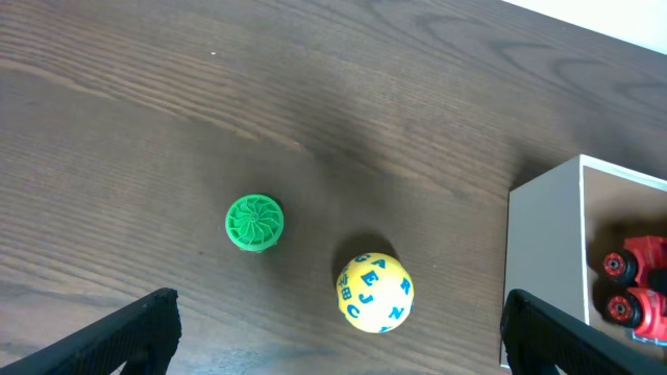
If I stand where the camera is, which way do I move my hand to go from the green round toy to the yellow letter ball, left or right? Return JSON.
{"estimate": "right"}
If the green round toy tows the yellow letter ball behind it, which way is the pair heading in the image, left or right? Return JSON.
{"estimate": "left"}
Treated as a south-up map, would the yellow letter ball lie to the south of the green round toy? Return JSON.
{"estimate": "no"}
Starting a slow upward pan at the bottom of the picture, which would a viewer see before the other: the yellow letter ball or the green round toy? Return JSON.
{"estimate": "the yellow letter ball"}
